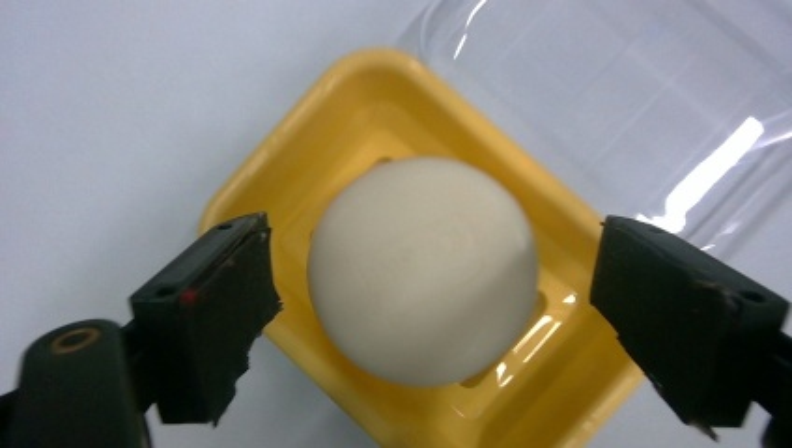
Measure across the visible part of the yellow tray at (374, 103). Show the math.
True size ≈ 9.7 cm
Edges: (330, 395), (539, 165)
Size in the image = sqrt((539 - 330)^2 + (395 - 165)^2) = 311 px
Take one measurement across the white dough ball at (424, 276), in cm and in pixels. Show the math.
True size ≈ 6.0 cm
Edges: (424, 157), (424, 385)
Size in the image = 385 - 157 = 228 px
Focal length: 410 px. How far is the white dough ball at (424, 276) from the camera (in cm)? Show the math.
Depth = focal length * true size / size in the image = 410 * 6.0 / 228 = 10.8 cm
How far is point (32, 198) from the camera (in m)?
0.172
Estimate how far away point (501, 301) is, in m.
0.102
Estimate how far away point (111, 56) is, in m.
0.172
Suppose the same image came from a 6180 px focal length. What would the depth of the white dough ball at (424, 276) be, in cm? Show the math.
Depth = focal length * true size / size in the image = 6180 * 6.0 / 228 = 162.6 cm
